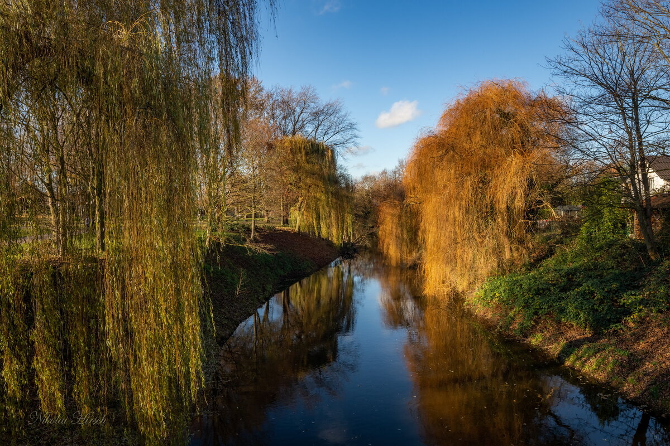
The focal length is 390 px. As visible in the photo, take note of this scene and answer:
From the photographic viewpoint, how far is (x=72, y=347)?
14.4ft

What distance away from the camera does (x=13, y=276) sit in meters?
4.09

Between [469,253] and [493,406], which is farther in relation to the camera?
[469,253]

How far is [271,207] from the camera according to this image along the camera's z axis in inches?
706

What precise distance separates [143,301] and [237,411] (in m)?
3.61

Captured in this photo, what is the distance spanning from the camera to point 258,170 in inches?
621

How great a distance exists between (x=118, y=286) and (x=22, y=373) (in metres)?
1.34

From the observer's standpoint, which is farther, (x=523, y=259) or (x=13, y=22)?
(x=523, y=259)

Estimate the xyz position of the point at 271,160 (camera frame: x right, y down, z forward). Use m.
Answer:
(-2.82, -2.77, 17.50)

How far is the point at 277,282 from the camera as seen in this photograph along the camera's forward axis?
721 inches

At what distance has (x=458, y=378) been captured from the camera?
829 centimetres

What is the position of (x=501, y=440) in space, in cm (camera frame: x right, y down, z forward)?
(252, 330, 596)

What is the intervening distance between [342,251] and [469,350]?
856 inches

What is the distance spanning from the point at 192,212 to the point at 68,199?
4.22 feet

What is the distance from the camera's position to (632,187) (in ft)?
31.2

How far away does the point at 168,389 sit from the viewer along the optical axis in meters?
4.48

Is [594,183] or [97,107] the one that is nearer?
[97,107]

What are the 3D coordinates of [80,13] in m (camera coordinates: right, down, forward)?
(-2.79, -2.30, 4.32)

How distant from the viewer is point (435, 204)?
1327cm

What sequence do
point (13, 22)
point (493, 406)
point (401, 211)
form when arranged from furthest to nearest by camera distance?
1. point (401, 211)
2. point (493, 406)
3. point (13, 22)

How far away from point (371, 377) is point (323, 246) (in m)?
19.4

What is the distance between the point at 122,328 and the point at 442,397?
5.80 m

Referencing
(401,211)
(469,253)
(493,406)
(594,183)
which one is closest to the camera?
(493,406)
